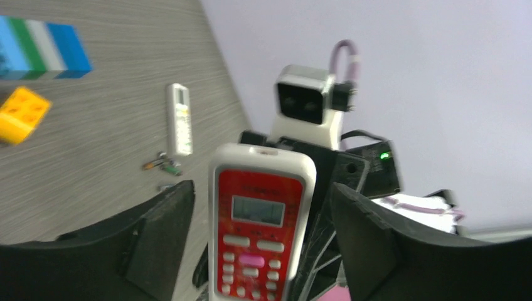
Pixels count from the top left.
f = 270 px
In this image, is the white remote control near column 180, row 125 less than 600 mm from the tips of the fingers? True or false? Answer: True
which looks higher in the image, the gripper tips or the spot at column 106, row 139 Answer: The spot at column 106, row 139
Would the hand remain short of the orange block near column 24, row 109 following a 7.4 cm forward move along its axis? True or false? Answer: True
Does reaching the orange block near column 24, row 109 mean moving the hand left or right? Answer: Left
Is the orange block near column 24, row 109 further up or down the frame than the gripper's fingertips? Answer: Up
